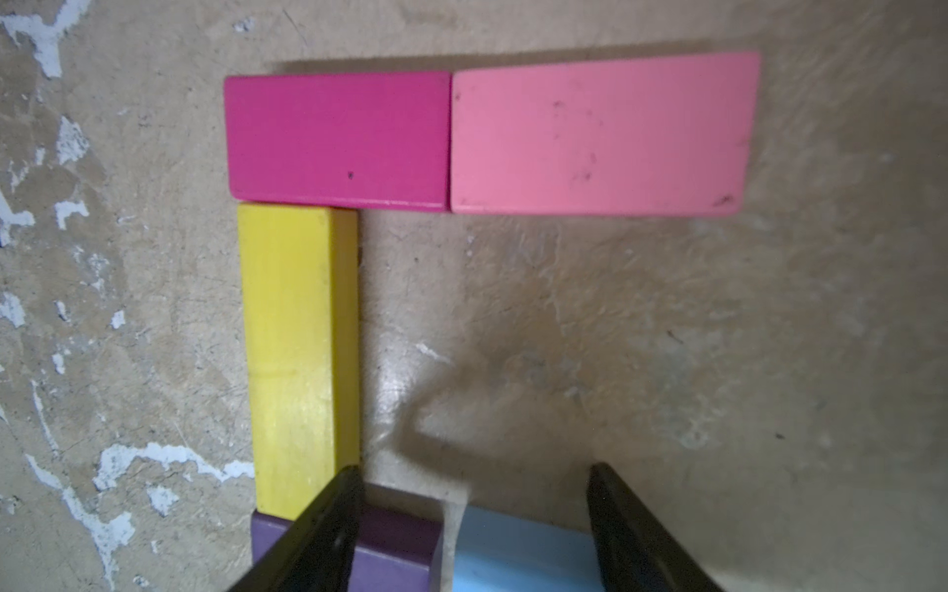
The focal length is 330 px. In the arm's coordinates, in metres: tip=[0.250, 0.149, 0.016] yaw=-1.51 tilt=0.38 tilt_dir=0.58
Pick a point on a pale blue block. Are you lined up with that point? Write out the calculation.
Pale blue block: pixel (511, 553)
Where the gripper would land: (479, 465)
Offset right in the picture ≈ 0.011 m
Offset up in the picture ≈ -0.017 m
Picture right, in the arm's axes = (cos(yaw), sin(yaw)) = (cos(-1.51), sin(-1.51)) = (0.061, -0.998)
Picture up, in the arm's axes = (-sin(yaw), cos(yaw)) = (0.998, 0.061)
Move = offset right * picture right + offset up * picture up = 0.011 * (0.061, -0.998) + (-0.017) * (0.998, 0.061) = (-0.016, -0.012) m
Goal = tip + move = (0.250, 0.149) + (-0.016, -0.012) = (0.234, 0.137) m
Distance to move = sqrt((-0.016)^2 + (-0.012)^2) = 0.02000 m
Lined up (within 0.02 m)? 0.02000 >= 0.02, so no
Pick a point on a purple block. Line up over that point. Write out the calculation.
Purple block: pixel (396, 562)
Where the gripper would land: (479, 465)
Offset right in the picture ≈ -0.021 m
Offset up in the picture ≈ -0.023 m
Picture right, in the arm's axes = (cos(yaw), sin(yaw)) = (cos(-1.51), sin(-1.51)) = (0.061, -0.998)
Picture up, in the arm's axes = (-sin(yaw), cos(yaw)) = (0.998, 0.061)
Move = offset right * picture right + offset up * picture up = -0.021 * (0.061, -0.998) + (-0.023) * (0.998, 0.061) = (-0.024, 0.020) m
Goal = tip + move = (0.250, 0.149) + (-0.024, 0.020) = (0.226, 0.169) m
Distance to move = sqrt((-0.024)^2 + 0.020^2) = 0.031 m
Lined up before moving (within 0.02 m)? 0.031 >= 0.02, so no
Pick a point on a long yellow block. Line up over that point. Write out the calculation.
Long yellow block: pixel (297, 243)
Where the gripper would land: (479, 465)
Offset right in the picture ≈ -0.046 m
Offset up in the picture ≈ 0.063 m
Picture right, in the arm's axes = (cos(yaw), sin(yaw)) = (cos(-1.51), sin(-1.51)) = (0.061, -0.998)
Picture up, in the arm's axes = (-sin(yaw), cos(yaw)) = (0.998, 0.061)
Move = offset right * picture right + offset up * picture up = -0.046 * (0.061, -0.998) + 0.063 * (0.998, 0.061) = (0.060, 0.050) m
Goal = tip + move = (0.250, 0.149) + (0.060, 0.050) = (0.310, 0.199) m
Distance to move = sqrt(0.060^2 + 0.050^2) = 0.078 m
Lined up before moving (within 0.02 m)? 0.078 >= 0.02, so no
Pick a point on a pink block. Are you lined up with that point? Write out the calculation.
Pink block: pixel (620, 136)
Where the gripper would land: (479, 465)
Offset right in the picture ≈ 0.032 m
Offset up in the picture ≈ 0.084 m
Picture right, in the arm's axes = (cos(yaw), sin(yaw)) = (cos(-1.51), sin(-1.51)) = (0.061, -0.998)
Picture up, in the arm's axes = (-sin(yaw), cos(yaw)) = (0.998, 0.061)
Move = offset right * picture right + offset up * picture up = 0.032 * (0.061, -0.998) + 0.084 * (0.998, 0.061) = (0.086, -0.027) m
Goal = tip + move = (0.250, 0.149) + (0.086, -0.027) = (0.336, 0.122) m
Distance to move = sqrt(0.086^2 + (-0.027)^2) = 0.090 m
Lined up (within 0.02 m)? 0.090 >= 0.02, so no
